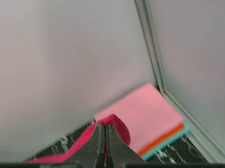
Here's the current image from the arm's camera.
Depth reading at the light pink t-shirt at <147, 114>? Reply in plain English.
About 0.668 meters.
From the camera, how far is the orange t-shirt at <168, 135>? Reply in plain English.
It's roughly 0.615 meters from the lens.
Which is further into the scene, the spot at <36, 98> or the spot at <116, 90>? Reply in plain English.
Probably the spot at <116, 90>.
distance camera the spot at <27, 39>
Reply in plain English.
Estimated at 0.508 meters.
